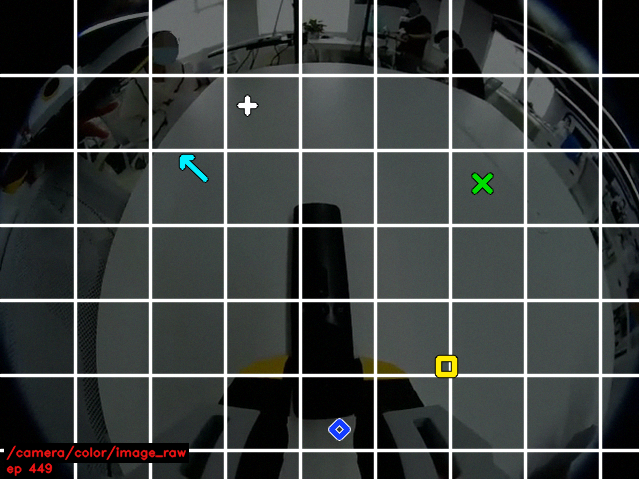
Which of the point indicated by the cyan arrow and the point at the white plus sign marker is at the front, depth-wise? The point indicated by the cyan arrow.
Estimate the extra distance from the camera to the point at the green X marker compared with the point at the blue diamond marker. 0.11 m.
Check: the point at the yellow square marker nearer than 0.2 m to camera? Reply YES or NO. YES.
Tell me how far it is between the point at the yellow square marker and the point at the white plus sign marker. 0.46 m.
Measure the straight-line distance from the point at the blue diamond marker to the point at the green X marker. 0.32 m.
